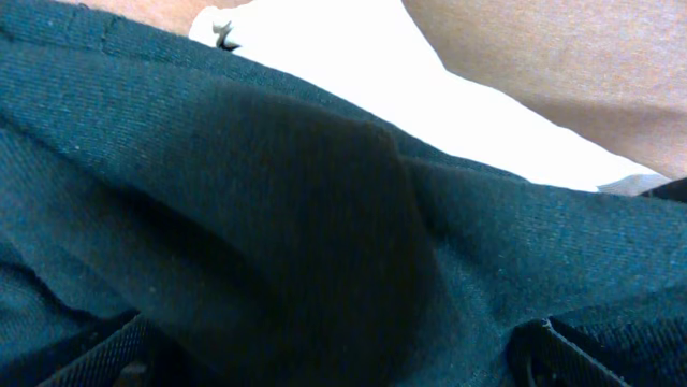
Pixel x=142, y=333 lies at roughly 8 centimeters from the camera.
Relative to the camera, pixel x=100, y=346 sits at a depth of 7 centimeters.
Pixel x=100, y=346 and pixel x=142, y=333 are 1 centimeter apart.
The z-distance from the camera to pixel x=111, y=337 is 7 centimeters.
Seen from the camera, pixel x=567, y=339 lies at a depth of 7 centimeters.
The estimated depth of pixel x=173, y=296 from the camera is 8 centimeters.
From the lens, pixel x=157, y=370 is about 8 centimeters away.
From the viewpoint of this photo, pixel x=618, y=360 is 7 centimeters away.
